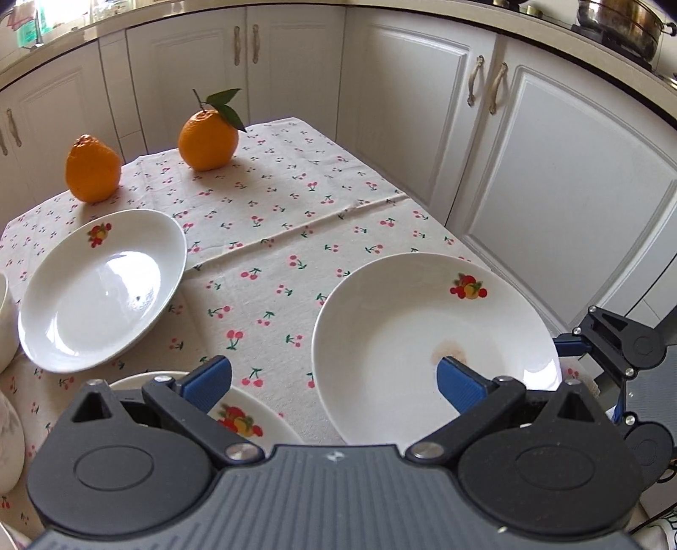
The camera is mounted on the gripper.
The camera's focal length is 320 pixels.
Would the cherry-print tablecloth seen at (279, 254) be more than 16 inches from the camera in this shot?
no

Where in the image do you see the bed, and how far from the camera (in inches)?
can't see any bed

